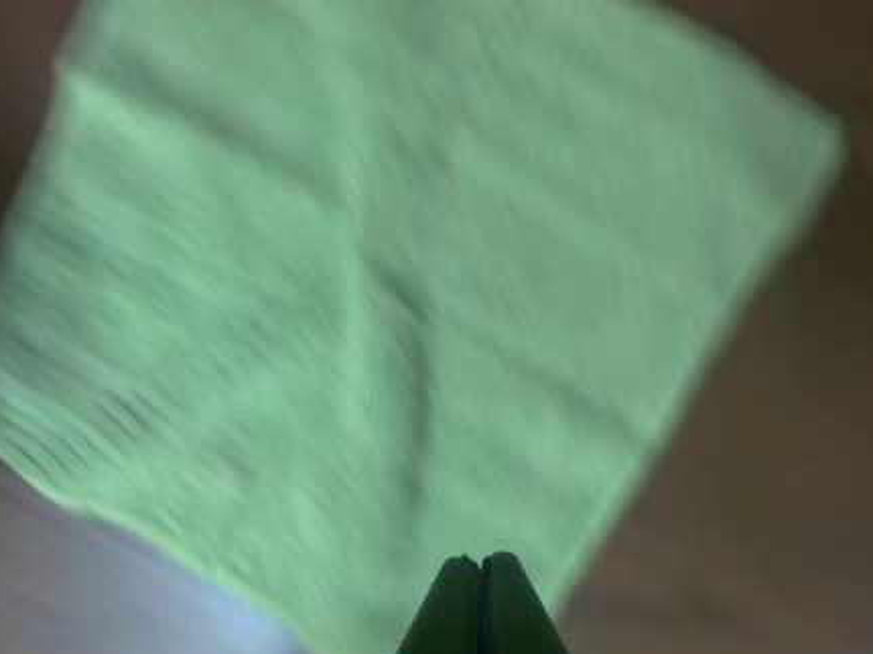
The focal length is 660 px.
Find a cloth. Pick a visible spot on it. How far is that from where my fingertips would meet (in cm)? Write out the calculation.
Where the fingertips would meet: pixel (469, 604), depth ≈ 9.5 cm
Cloth: pixel (403, 224), depth ≈ 27.6 cm
Ahead = object depth − fingertip depth = 27.6 − 9.5 = 18.1 cm
Right of the fingertips ≈ -2.8 cm
Down from the fingertips ≈ -9.3 cm
Total distance = √(ahead² + right² + down²) = √(18.1² + (-2.8)² + (-9.3)²) = 20.5 cm
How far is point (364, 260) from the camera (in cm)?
28.0
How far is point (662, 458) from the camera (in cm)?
27.9
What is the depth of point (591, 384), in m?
0.278
